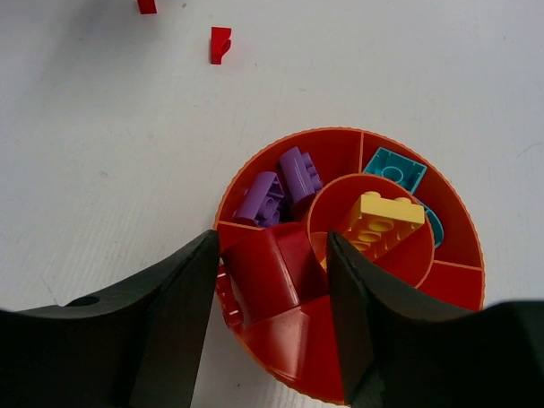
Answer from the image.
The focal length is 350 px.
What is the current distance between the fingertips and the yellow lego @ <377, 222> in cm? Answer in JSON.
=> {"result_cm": 6}
